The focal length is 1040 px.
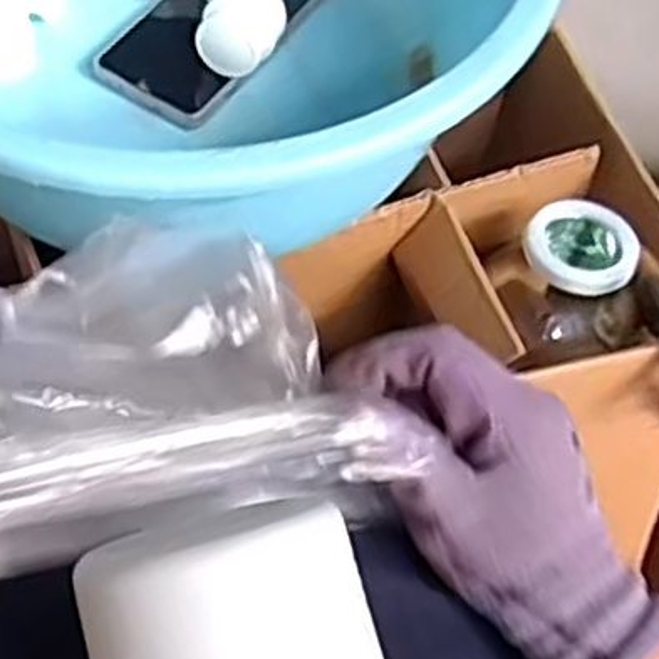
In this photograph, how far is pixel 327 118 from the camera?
24.41 inches

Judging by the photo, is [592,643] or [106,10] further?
[106,10]

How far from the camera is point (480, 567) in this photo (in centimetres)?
36.8

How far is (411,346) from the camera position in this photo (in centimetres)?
37.8

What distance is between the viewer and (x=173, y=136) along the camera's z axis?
583 mm

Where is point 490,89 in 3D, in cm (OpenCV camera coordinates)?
(6.5, -10.0, 45.5)

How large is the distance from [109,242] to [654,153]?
1152 mm

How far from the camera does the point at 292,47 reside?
63.3cm

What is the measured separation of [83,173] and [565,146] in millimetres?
337

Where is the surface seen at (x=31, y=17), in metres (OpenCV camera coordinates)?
(-0.179, -0.187, 0.612)

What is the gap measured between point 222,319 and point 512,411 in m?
0.105

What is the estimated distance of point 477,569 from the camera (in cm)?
36.8

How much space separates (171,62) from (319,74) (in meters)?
0.098

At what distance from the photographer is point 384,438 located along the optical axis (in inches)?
14.20

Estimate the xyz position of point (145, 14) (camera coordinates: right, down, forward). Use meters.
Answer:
(-0.113, -0.190, 0.627)

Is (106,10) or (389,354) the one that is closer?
(389,354)

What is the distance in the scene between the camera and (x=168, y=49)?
65.2 centimetres

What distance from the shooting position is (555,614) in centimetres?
37.1

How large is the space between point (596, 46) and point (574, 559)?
1.131m
